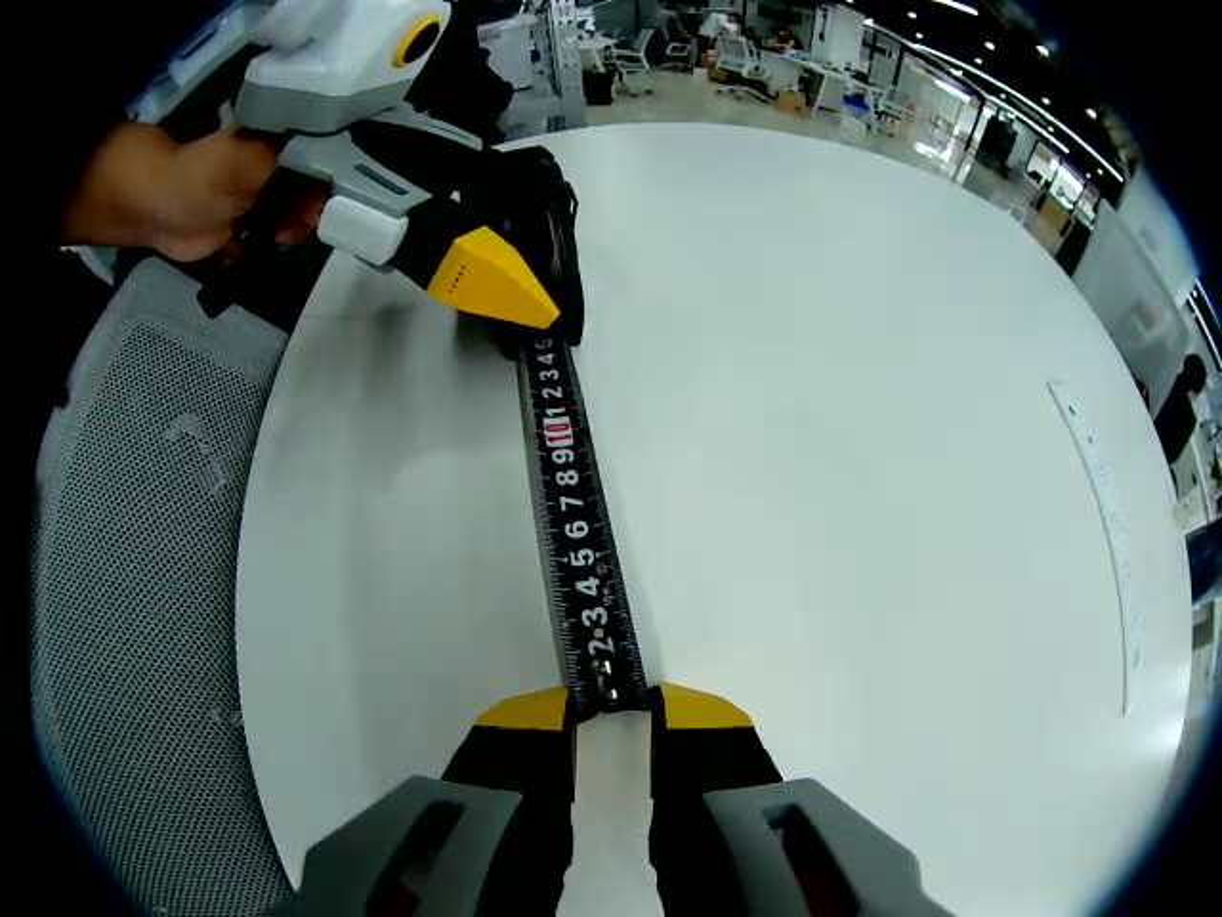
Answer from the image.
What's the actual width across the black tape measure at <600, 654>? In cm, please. My estimate is 2.1 centimetres.
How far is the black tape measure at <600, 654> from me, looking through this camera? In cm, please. The depth is 10.8 centimetres.
